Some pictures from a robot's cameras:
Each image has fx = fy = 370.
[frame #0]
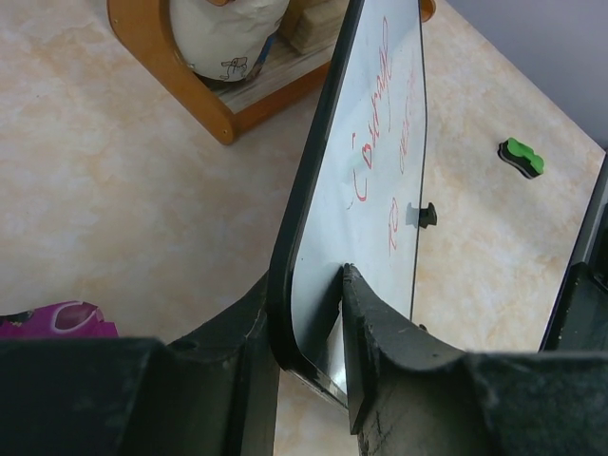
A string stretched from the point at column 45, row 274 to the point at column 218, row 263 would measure 0.137 m.
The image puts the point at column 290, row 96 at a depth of 0.441 m.
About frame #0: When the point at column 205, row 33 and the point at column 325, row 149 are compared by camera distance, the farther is the point at column 205, row 33.
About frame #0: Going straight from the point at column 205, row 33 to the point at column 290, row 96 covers 0.126 m.
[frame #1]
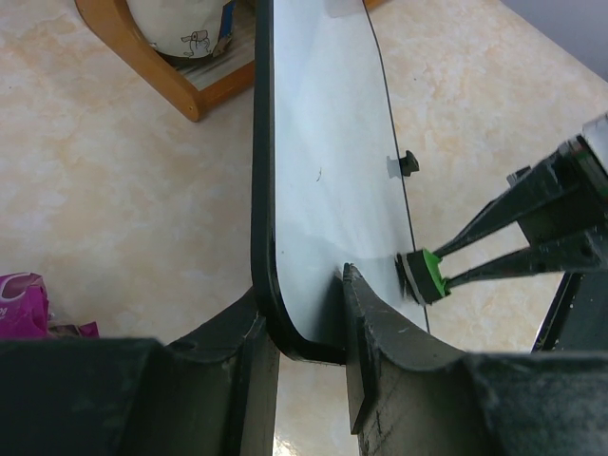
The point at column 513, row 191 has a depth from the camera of 0.223 m.
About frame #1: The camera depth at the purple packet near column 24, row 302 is 0.224 m.
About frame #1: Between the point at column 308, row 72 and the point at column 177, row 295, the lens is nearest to the point at column 308, row 72.
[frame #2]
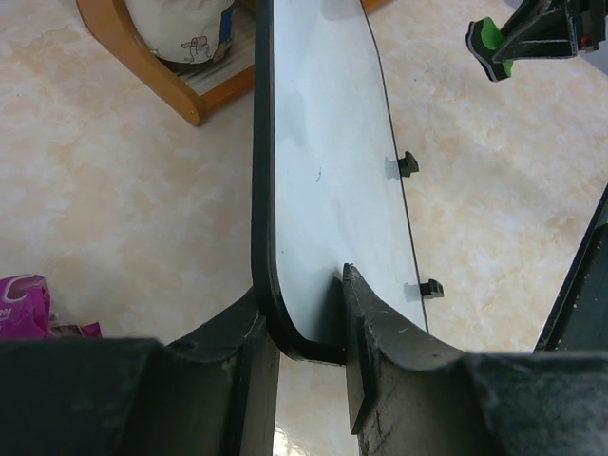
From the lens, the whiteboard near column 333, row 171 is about 0.175 m away.
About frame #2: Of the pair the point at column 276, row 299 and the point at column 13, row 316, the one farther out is the point at column 13, row 316.
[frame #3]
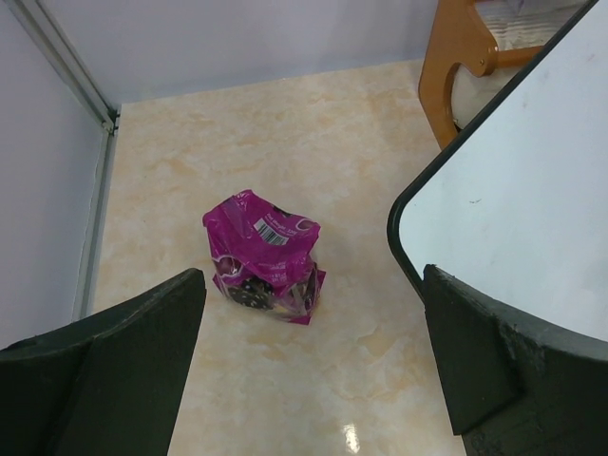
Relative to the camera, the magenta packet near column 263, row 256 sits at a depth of 0.366 m.
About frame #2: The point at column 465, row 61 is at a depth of 0.571 m.
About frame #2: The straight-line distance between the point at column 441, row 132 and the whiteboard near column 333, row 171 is 0.372 m.
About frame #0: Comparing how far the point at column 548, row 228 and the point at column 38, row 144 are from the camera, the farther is the point at column 548, row 228.
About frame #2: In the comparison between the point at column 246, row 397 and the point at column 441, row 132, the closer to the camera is the point at column 246, row 397.
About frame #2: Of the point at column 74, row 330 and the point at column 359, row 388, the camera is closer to the point at column 359, row 388.
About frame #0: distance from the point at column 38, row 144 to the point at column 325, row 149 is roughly 0.319 m
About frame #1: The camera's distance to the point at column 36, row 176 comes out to 0.335 m.
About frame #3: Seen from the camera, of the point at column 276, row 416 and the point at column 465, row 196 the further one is the point at column 276, row 416.
